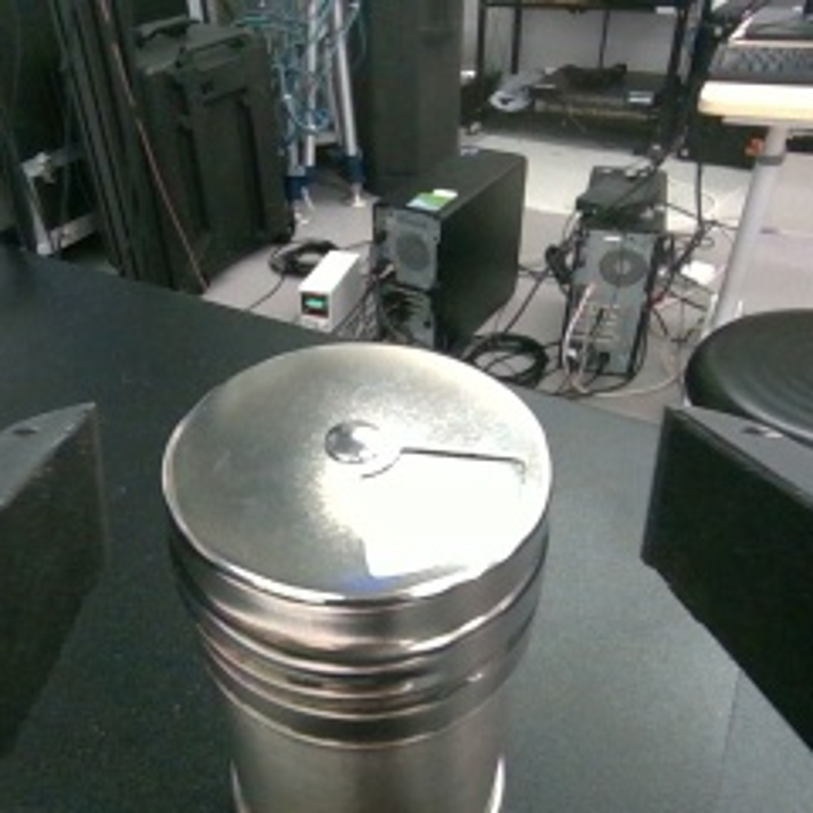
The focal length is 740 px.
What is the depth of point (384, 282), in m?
1.595
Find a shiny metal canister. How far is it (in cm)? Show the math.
Pixel: (357, 560)
Edge pixels: (177, 577), (540, 577)
Size in the image = 540 - 177 = 363 px
Actual size: about 3.3 cm
Depth = focal length * actual size / size in the image = 740 * 3.3 / 363 = 6.7 cm
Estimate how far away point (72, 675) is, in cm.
14.8
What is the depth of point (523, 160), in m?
1.640
